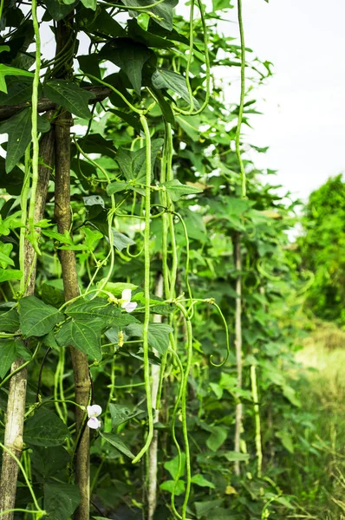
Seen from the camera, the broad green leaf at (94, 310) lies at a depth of 1.24 meters.
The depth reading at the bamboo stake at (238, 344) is 2.39 meters.
